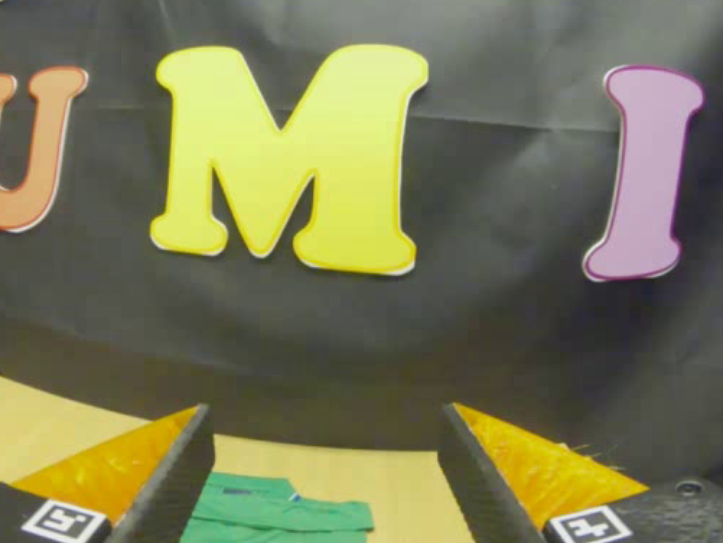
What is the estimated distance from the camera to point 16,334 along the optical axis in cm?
61.3

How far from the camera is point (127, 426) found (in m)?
0.641

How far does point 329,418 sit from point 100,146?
552 mm

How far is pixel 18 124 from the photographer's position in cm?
55.3

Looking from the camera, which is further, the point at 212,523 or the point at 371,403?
the point at 371,403

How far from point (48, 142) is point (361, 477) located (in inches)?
29.00

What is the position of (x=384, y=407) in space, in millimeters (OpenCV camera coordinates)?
(35, 221, 632)

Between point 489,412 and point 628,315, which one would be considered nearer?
point 628,315

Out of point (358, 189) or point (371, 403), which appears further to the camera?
point (371, 403)

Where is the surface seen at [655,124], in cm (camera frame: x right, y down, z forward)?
(38.7, -19.7, 48.0)

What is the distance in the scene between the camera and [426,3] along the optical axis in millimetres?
518

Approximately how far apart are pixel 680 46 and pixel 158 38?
78.0 centimetres

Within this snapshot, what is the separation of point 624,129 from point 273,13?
0.496 m

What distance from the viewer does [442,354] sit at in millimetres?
585

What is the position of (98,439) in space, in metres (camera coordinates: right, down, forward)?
(-0.395, 0.312, 0.590)

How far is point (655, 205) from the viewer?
1.649ft

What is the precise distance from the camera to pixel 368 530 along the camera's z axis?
1.672ft

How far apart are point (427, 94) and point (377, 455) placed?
1.970 ft

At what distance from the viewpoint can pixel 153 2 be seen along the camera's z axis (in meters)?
0.526

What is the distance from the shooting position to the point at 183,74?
0.538m

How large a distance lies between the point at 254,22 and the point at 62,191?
394 mm
